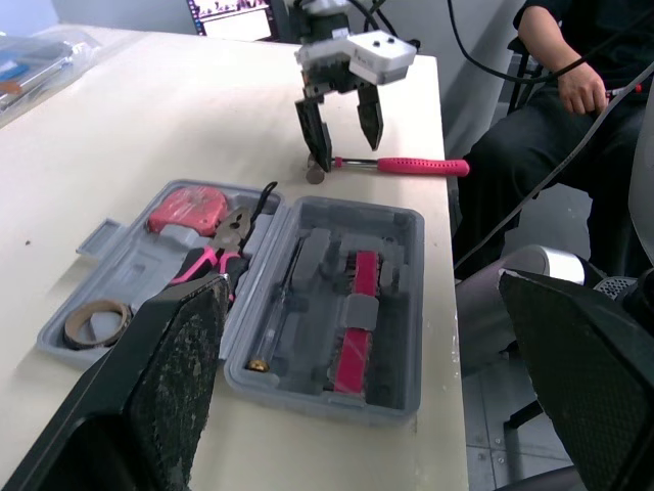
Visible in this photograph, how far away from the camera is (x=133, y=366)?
0.06 metres

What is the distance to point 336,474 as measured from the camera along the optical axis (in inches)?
8.54

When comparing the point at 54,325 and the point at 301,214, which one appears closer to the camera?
the point at 54,325

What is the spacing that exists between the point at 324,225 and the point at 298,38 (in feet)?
0.55

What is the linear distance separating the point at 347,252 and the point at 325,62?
0.16 metres

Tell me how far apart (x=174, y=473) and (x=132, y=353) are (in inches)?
0.89

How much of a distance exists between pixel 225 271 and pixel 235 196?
10.1 centimetres

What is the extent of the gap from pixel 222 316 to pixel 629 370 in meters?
0.08

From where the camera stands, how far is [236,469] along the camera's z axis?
219 mm

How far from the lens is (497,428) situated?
0.93 meters

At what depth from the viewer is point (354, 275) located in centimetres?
30.8

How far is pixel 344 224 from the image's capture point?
364 millimetres

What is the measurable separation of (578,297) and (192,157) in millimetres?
445

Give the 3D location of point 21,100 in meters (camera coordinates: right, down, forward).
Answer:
(-0.412, -0.195, 0.530)

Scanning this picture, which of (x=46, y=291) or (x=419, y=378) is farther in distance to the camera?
(x=46, y=291)

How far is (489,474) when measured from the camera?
2.834 feet

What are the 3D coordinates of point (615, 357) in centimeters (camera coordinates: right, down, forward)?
(4.5, 1.8, 6.3)

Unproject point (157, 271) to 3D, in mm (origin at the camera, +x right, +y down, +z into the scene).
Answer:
(-134, 19, 312)

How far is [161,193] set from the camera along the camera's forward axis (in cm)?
37.7

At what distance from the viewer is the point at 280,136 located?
1.613 feet

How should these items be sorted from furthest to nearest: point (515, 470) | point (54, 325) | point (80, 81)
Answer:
point (515, 470) → point (80, 81) → point (54, 325)

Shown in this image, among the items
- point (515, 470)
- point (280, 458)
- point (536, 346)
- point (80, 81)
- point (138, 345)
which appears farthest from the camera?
point (515, 470)

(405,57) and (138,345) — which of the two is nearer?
(138,345)
